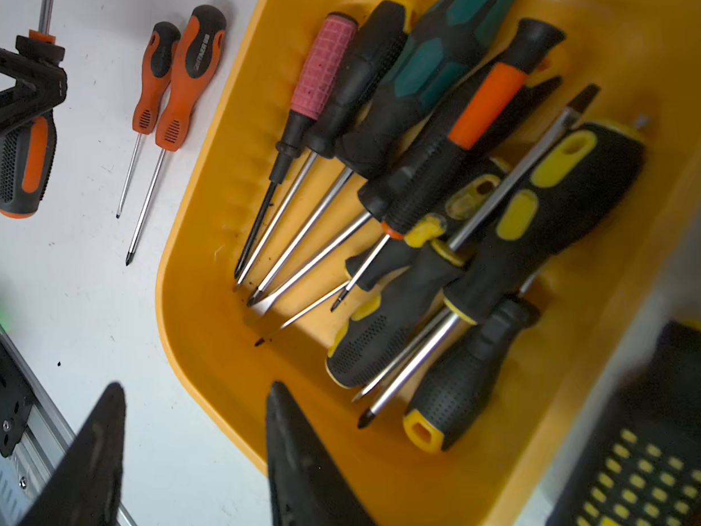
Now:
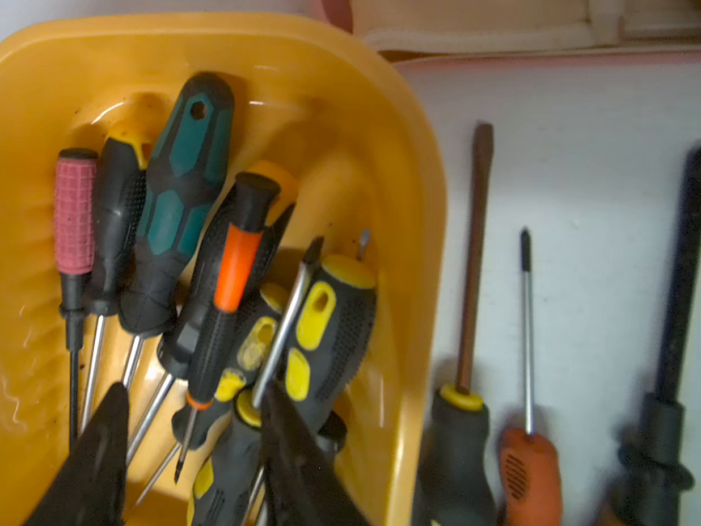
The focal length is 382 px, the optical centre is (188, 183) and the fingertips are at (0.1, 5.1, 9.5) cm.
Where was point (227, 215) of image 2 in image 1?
[493, 64]
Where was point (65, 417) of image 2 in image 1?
[243, 239]
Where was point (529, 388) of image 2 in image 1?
out of view
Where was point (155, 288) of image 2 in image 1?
[381, 131]
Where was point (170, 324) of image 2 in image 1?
[379, 171]
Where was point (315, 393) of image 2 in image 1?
[531, 236]
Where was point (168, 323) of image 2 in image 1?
[378, 169]
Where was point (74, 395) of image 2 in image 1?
[257, 223]
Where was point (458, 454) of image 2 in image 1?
[683, 376]
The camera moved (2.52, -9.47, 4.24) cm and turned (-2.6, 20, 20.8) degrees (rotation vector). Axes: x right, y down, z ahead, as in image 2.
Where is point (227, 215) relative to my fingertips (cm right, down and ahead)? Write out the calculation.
Match in image 1: (493, 64)
Lens distortion: small
Without the rotation = (493, 64) rotated by (2.6, -20, -20.8) degrees = (270, 1)
Shift in y = 1 − 215 = -214 px
Pixels from centre = 1 − 183 = -182 px
Depth = (focal length × move down − pixels from centre × move ahead) / shift = (382 × (-9.47) − (-182) × 4.24) / (-214) = (-3617.54 − (-771.68)) / (-214) = -2845.86 / (-214) = 13.3 cm
Right of the camera = (x − centre x) × depth / focal length = (227 − 188) × 13.3 / 382 = 1.4 cm
Down from the camera = (y − centre y) × depth / focal length = (215 − 183) × 13.3 / 382 = 1.1 cm
Offset = (right, down, depth) − fingertips = (1.4, 1.1, 13.3) − (0.1, 5.1, 9.5) = (1.3, -4.0, 3.8) cm
Between the fingers? no
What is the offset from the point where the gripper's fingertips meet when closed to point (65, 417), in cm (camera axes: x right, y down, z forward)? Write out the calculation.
Match in image 1: (243, 239)
Lens distortion: small
Without the rotation = (243, 239) rotated by (2.6, -20, -20.8) degrees = (125, 223)
Shift in y = 223 − 417 = -194 px
Pixels from centre = 223 − 183 = 40 px
Depth = (focal length × move down − pixels from centre × move ahead) / shift = (382 × (-9.47) − 40 × 4.24) / (-194) = (-3617.54 − 169.6) / (-194) = -3787.14 / (-194) = 19.5 cm
Right of the camera ≈ -6.3 cm
Down from the camera ≈ 11.2 cm
Offset = (right, down, depth) − fingertips = (-6.3, 11.2, 19.5) − (0.1, 5.1, 9.5) = (-6.4, 6.1, 10.0) cm
Between the fingers? no
